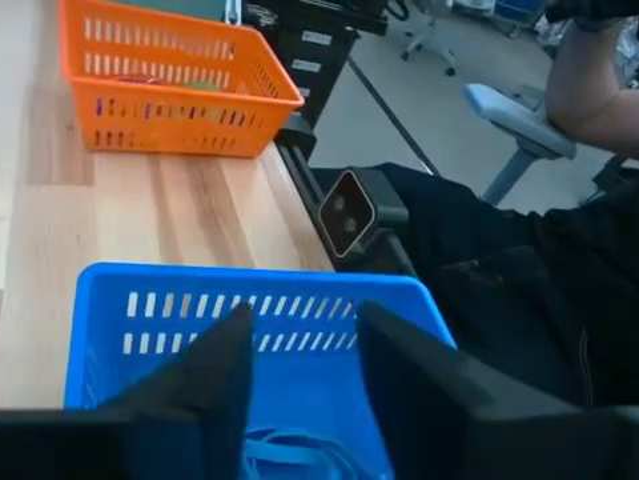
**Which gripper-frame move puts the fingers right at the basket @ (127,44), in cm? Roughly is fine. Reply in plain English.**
12 cm to the left, 9 cm up and 26 cm forward.

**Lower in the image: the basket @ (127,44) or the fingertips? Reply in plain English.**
The fingertips are lower in the image.

